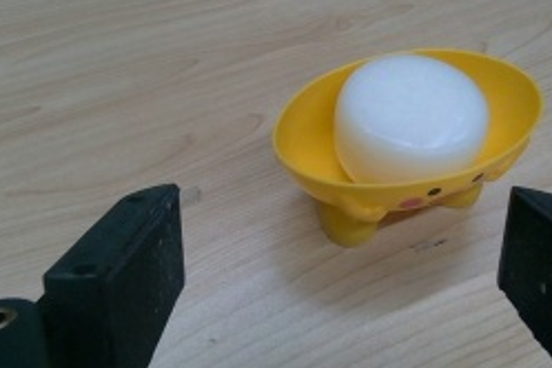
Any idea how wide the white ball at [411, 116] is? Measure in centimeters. 6.4 centimeters
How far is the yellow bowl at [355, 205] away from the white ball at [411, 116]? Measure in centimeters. 4.2 centimeters
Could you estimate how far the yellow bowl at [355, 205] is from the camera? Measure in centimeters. 19.6 centimeters
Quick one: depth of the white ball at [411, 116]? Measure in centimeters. 19.5 centimeters
